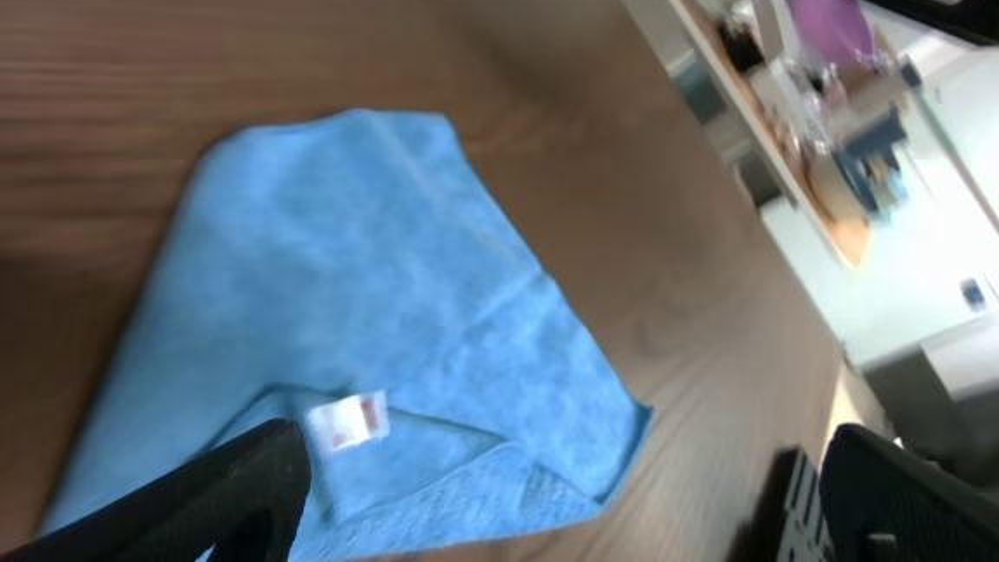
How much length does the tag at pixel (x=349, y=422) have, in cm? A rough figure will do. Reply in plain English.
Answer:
About 3 cm.
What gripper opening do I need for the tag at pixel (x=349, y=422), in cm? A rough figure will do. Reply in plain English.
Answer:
2 cm
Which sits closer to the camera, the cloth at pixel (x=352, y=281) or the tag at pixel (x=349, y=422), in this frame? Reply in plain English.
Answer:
Looks like the tag.
